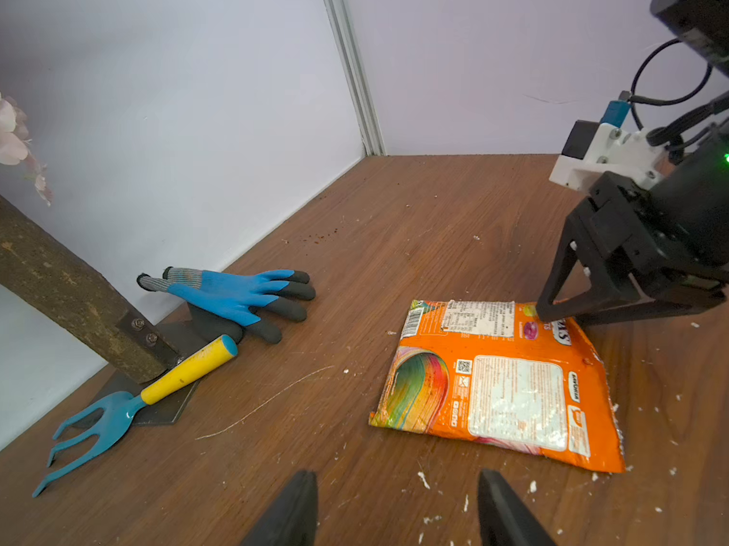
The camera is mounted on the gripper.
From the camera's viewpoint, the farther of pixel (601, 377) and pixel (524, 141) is pixel (524, 141).
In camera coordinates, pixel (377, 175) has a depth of 24.2 inches.
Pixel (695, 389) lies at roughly 7.7 inches from the camera.
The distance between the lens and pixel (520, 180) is 17.9 inches.
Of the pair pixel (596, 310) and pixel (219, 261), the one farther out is pixel (219, 261).
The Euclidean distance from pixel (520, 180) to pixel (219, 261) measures 19.5 inches.
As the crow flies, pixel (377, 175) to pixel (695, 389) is 20.6 inches.
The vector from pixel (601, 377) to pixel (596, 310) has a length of 2.1 inches.
